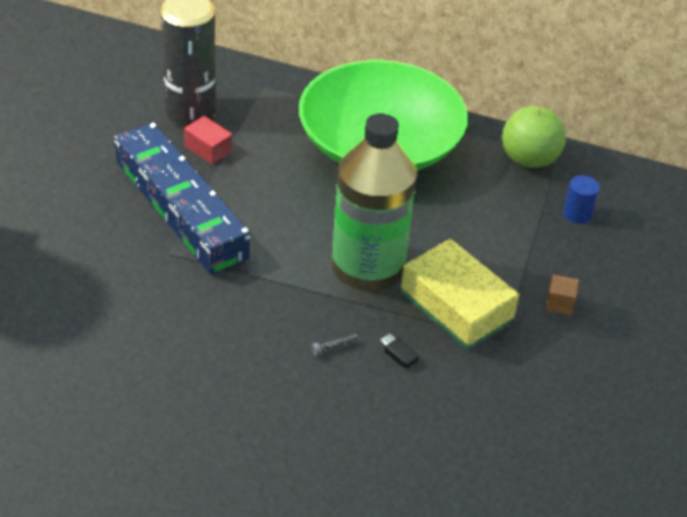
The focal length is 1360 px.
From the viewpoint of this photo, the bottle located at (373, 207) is one hundred twenty centimetres away.
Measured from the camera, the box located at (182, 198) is one hundred twenty-nine centimetres away.
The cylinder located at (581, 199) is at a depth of one hundred thirty-three centimetres.
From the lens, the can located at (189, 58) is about one hundred thirty-six centimetres away.
